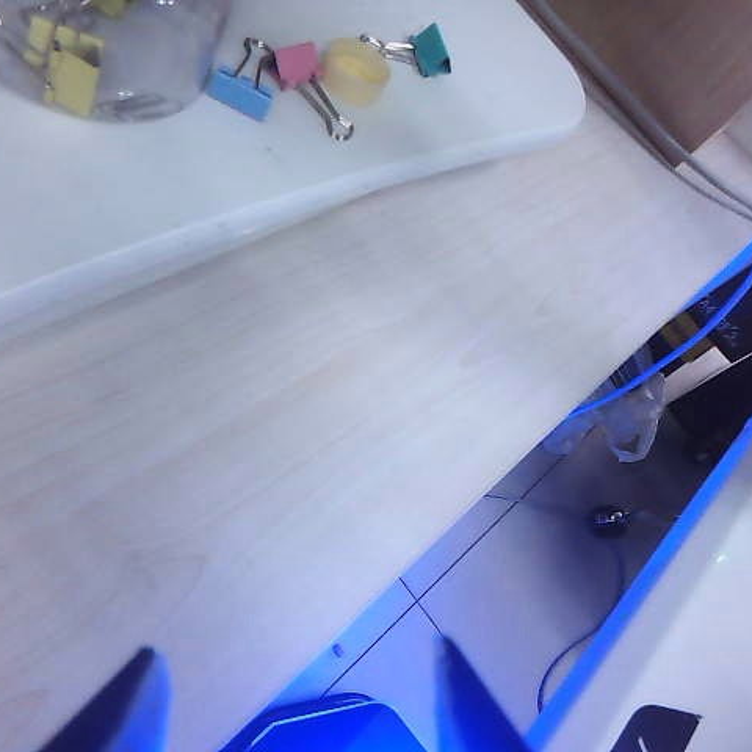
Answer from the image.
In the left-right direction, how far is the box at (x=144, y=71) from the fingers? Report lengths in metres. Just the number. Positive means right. -0.085
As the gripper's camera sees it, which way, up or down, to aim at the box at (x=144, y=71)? up
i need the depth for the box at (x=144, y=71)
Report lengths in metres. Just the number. 0.293
